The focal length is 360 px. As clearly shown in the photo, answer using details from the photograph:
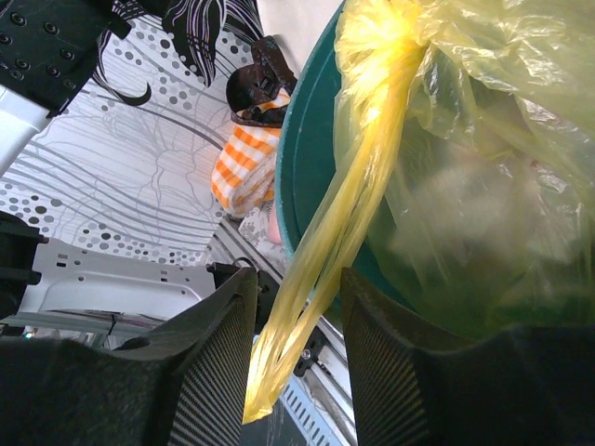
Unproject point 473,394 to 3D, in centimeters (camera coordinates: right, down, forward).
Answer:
(2.1, 2.0, 4.3)

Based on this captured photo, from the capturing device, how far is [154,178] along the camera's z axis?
72.8 centimetres

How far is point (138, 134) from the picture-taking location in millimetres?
676

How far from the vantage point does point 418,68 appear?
0.15 m

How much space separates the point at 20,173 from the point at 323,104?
1.989ft

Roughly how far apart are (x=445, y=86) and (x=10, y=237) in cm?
36.7

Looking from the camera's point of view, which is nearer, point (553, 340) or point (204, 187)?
point (553, 340)

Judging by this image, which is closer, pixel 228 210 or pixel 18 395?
pixel 18 395

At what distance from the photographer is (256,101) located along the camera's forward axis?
68.2 centimetres

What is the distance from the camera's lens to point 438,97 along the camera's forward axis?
15.1 cm

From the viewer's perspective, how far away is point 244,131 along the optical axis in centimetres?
70.1

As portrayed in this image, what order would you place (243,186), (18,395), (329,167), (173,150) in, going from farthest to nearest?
(173,150), (243,186), (329,167), (18,395)

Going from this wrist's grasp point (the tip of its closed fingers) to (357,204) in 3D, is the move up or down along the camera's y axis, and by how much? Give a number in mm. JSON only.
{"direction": "up", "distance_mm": 28}

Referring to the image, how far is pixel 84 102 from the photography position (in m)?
0.61

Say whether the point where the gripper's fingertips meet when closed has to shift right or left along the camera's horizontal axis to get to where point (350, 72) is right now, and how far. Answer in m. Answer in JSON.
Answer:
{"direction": "right", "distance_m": 0.023}

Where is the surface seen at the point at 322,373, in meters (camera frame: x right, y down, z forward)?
(0.032, 0.202, 0.502)

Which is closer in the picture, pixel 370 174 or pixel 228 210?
pixel 370 174

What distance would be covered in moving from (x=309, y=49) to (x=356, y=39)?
0.51m

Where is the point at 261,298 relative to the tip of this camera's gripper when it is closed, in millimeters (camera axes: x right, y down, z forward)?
(-58, 92, 414)

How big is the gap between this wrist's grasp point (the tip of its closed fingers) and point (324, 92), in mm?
133

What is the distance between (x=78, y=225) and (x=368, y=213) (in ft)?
2.29

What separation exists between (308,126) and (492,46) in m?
0.12

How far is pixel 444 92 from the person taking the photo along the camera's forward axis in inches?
5.87

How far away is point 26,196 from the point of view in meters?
0.62

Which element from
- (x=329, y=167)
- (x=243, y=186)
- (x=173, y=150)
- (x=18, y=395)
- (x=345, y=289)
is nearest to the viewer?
(x=18, y=395)

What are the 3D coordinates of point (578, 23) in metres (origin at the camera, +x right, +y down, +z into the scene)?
(0.076, -0.056, 0.097)

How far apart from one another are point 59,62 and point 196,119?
53.7 cm
